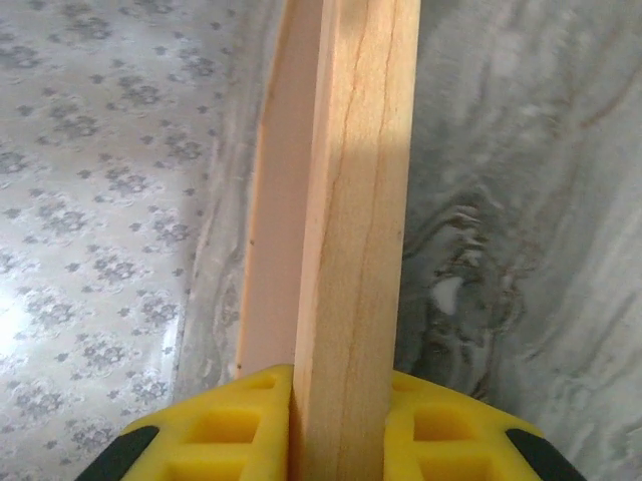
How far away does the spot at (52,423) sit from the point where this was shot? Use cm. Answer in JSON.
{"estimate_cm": 49.5}

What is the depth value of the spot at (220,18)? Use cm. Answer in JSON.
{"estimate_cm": 53.9}

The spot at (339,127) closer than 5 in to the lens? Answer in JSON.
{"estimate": true}

